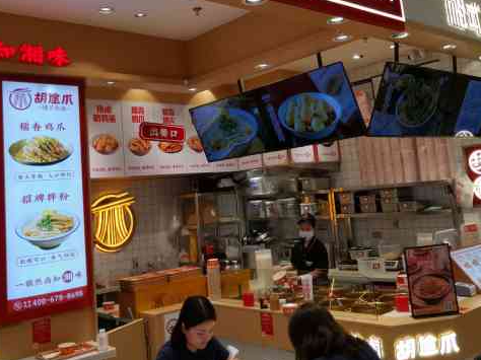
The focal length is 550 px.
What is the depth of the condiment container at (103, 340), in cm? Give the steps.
Edge pixels: (101, 329), (104, 349)
Actual size ≈ 13.2 cm
Size in the image = √((104 − 101)² + (349 − 329)²) = 20 px
Distance from the camera = focal length × actual size / size in the image = 550 × 13.2 / 20 = 363.0 cm
